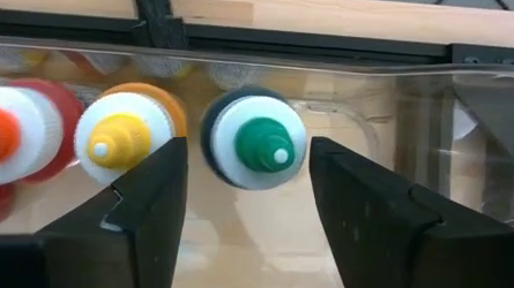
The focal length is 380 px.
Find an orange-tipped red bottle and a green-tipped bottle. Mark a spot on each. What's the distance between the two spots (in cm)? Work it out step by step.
Orange-tipped red bottle: pixel (4, 133), depth ≈ 9.5 cm
Green-tipped bottle: pixel (253, 144), depth ≈ 9.7 cm
Gap in the image plane ≈ 6.4 cm
Depth gap = 9.7 - 9.5 = 0.2 cm
Straight-line distance = √(gap in the image plane² + depth gap²) = √(6.4² + 0.2²) = 6.4 cm
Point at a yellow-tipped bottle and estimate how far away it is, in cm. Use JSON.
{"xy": [123, 129], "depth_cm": 9.5}
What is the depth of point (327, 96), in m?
0.208
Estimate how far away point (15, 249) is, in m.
0.034
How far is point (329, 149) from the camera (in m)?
0.098
